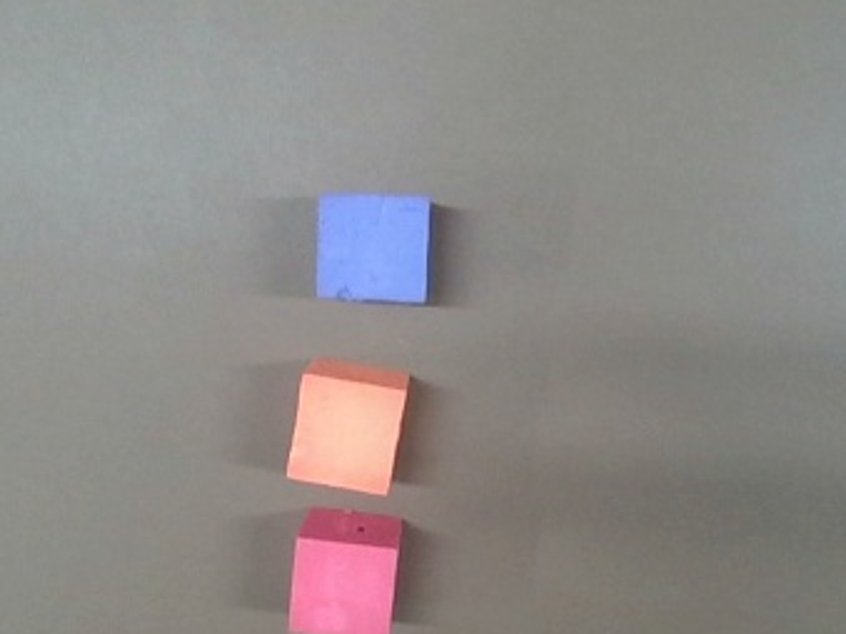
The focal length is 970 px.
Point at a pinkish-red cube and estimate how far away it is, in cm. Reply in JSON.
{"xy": [345, 572], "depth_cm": 56.6}
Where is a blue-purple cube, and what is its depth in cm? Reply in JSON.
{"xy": [375, 250], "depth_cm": 54.3}
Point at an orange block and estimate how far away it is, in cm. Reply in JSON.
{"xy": [350, 423], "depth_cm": 55.8}
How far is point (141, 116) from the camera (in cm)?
59.6
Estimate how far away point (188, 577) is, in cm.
63.1
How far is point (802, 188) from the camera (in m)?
0.589
